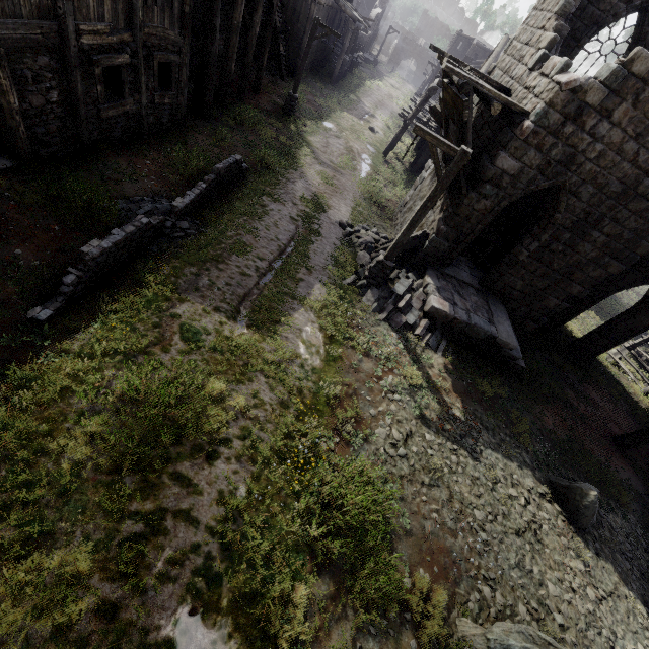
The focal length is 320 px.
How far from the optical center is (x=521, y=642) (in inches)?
191

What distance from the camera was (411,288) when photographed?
11.0 metres

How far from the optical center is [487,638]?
4988 mm

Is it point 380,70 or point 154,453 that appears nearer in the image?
point 154,453

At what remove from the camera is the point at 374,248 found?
12.5 meters

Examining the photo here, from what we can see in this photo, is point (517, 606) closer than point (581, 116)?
Yes

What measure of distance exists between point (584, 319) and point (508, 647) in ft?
71.6

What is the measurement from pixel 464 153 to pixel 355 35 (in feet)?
105

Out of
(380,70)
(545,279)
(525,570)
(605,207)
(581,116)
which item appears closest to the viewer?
(525,570)

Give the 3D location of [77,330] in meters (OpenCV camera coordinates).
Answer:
(-4.32, 0.10, 5.68)

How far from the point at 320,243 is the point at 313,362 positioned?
5.30m

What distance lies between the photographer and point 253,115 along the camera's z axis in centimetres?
1608

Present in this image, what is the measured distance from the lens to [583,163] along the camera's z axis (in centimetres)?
890

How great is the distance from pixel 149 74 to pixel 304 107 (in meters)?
14.8

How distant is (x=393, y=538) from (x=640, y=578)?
7283 mm

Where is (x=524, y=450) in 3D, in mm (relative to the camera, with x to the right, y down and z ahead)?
(5574, 3514, 9031)

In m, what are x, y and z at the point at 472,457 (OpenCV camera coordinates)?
(3.58, 3.23, 7.86)

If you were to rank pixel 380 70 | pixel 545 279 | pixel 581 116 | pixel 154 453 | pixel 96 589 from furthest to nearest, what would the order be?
1. pixel 380 70
2. pixel 545 279
3. pixel 581 116
4. pixel 154 453
5. pixel 96 589

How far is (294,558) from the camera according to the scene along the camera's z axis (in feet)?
15.7

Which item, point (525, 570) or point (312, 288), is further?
point (312, 288)

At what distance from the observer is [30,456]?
4156mm

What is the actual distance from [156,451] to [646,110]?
12.9 metres

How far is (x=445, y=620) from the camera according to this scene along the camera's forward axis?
203 inches
